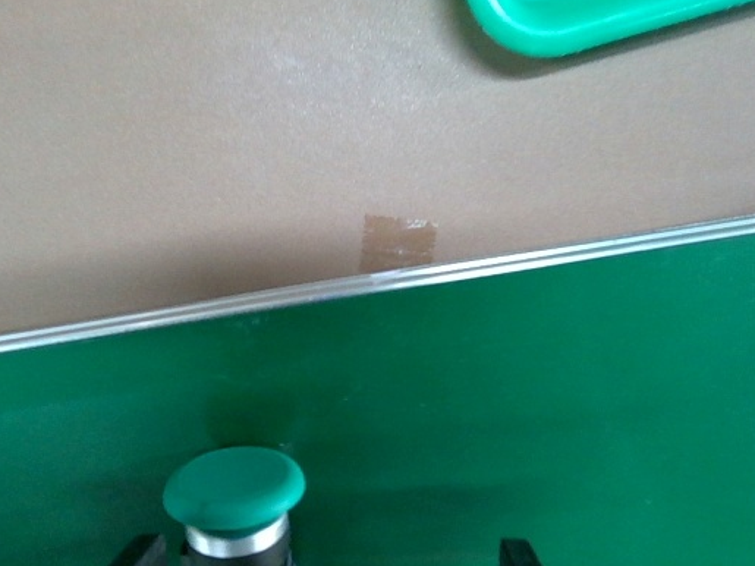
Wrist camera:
Compared with the right side of the image, does the left side show less or more of the green tray @ 532,22? less
Which way should a virtual pan shift the view, left or right, so that the green button @ 232,487 drifts toward the centre? left
Suppose the image is cut down the middle and the two halves trade places. Would the green button @ 232,487 then sit in the left-hand half? no
